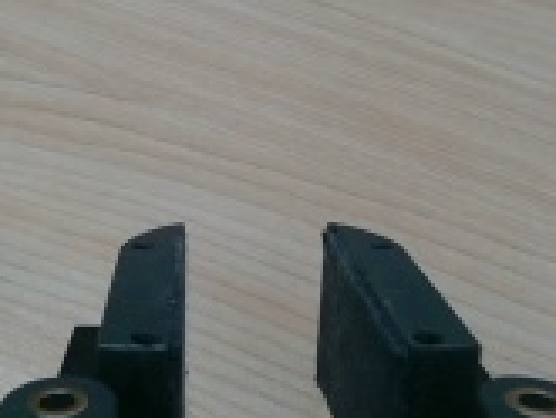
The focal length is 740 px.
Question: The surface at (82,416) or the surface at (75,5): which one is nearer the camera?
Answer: surface at (82,416)

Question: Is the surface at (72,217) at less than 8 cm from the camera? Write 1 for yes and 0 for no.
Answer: 0

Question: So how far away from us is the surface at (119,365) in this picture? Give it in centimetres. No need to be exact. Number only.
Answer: 7

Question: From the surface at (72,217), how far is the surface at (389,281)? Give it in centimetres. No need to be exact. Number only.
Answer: 13

